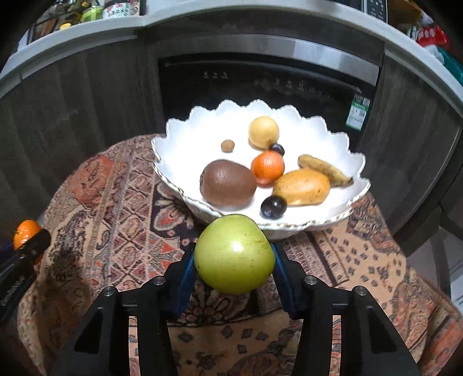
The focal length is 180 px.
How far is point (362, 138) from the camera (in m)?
0.342
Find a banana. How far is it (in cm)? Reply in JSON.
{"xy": [324, 169], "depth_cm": 21.5}
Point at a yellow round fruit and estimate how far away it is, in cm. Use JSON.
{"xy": [263, 132], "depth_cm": 26.9}
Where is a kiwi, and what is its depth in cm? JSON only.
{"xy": [228, 182], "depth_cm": 18.0}
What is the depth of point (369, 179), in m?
0.404
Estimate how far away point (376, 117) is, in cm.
28.6
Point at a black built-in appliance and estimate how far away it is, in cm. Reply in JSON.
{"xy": [260, 84], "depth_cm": 36.2}
